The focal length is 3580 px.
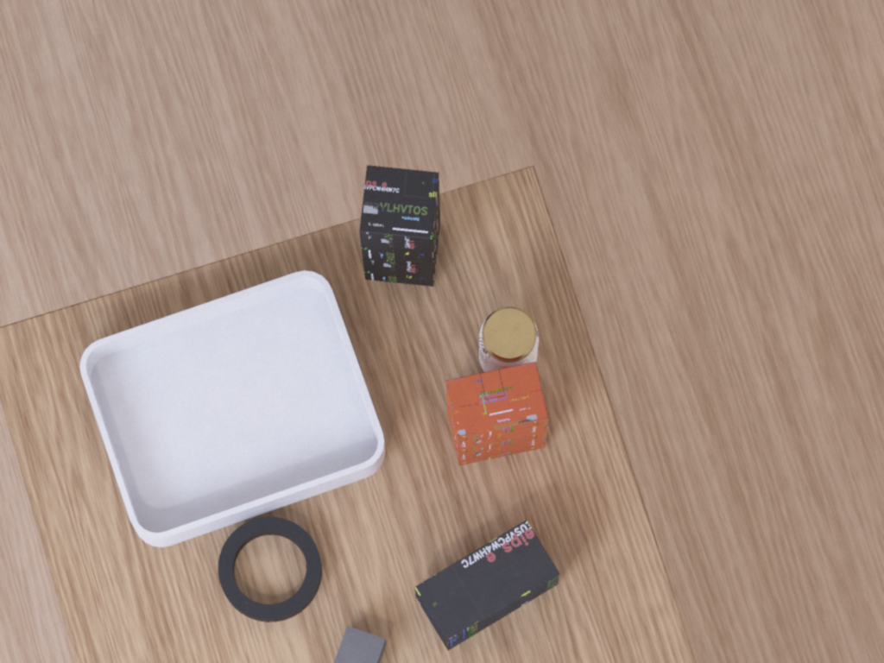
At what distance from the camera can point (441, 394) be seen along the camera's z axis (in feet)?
12.303

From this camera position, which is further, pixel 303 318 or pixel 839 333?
pixel 839 333

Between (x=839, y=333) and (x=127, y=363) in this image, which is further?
(x=839, y=333)

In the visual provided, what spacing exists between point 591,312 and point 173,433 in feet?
3.116

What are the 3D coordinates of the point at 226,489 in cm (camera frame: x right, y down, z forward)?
(-22.4, 16.4, 372.7)

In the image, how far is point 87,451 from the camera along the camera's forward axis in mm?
3739

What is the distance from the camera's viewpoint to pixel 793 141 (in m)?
4.600

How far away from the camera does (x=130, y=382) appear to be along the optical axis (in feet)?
12.309

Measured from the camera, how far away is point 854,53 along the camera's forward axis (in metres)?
4.624

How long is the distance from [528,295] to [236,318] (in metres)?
0.309

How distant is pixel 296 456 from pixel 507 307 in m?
0.280

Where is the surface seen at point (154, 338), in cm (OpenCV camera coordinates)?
(-30.3, 0.8, 376.1)

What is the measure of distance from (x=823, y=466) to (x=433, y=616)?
3.352ft

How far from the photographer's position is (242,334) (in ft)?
12.342

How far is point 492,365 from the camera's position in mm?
3678

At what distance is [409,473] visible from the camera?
146.94 inches
